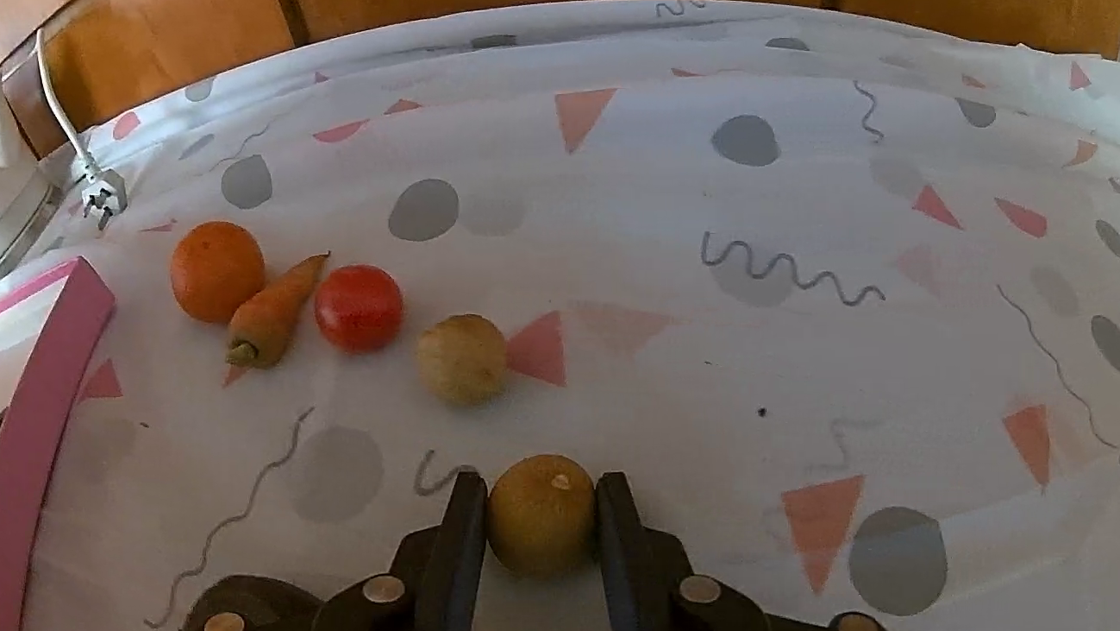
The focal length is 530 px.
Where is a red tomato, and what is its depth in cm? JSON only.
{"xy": [357, 299], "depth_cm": 15.6}
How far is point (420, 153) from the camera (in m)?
0.216
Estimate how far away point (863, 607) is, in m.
0.098
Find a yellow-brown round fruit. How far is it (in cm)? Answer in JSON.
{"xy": [543, 497], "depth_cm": 11.0}
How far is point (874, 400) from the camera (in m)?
0.132
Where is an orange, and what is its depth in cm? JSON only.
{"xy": [217, 260], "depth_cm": 16.5}
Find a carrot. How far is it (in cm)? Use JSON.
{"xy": [260, 325], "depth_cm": 16.0}
